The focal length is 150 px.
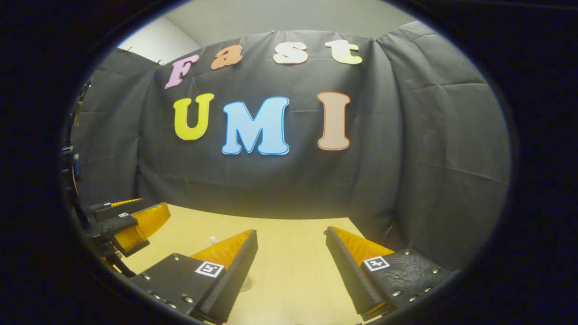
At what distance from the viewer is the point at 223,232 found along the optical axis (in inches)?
20.30

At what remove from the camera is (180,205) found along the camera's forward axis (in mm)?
740

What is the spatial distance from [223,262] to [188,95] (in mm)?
962

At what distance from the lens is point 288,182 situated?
2.266 ft

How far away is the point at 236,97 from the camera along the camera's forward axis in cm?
65.8

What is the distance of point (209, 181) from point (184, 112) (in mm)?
481

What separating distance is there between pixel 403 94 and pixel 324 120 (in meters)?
0.461

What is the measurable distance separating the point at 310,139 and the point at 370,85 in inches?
18.20

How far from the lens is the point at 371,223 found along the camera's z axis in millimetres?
629

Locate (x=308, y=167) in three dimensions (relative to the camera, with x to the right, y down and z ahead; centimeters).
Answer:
(8.6, 2.5, 67.5)

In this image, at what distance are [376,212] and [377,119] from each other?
50.4 cm

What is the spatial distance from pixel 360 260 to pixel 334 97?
70.6cm

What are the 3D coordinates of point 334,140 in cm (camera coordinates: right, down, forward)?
(20.1, -11.3, 64.4)

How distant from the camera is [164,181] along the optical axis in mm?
717

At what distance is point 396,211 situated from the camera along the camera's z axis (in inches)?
22.36

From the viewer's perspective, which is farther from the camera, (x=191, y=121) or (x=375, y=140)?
(x=191, y=121)

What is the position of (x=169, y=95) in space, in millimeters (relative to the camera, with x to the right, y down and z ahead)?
(-772, -506, 650)

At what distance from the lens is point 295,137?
65.6cm

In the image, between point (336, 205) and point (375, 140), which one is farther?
point (336, 205)

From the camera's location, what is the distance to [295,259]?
39.4cm
